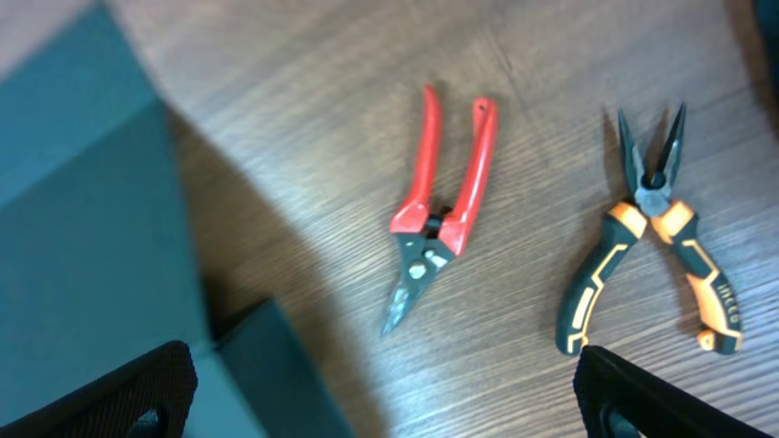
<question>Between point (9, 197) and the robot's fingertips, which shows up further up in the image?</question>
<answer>Point (9, 197)</answer>
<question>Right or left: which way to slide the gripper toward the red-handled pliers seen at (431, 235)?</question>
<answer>right</answer>
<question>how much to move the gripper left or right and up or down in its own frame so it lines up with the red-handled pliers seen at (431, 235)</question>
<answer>Right 0.029 m / down 0.046 m</answer>
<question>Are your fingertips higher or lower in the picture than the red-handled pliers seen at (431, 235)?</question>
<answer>Lower</answer>
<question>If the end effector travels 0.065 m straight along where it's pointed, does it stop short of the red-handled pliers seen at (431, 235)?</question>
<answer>Yes</answer>
